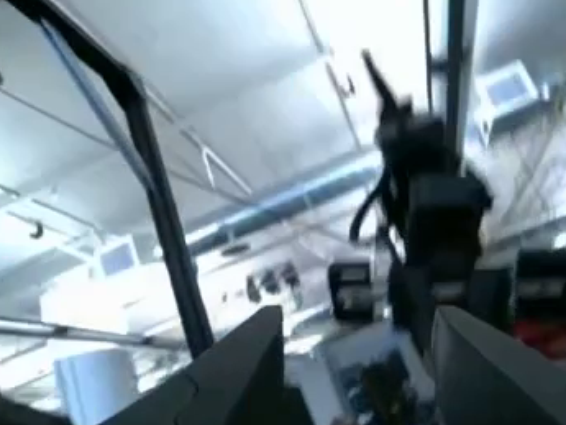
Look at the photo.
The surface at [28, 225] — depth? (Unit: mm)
2851 mm or so.
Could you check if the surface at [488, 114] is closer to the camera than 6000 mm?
Yes
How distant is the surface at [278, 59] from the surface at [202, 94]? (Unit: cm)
About 36.8 cm, straight-line.
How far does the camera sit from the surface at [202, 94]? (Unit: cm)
Somewhere near 240.8 cm.
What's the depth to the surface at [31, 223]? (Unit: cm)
285.6 cm, roughly.
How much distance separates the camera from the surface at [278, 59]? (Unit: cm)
Roughly 235.4 cm.
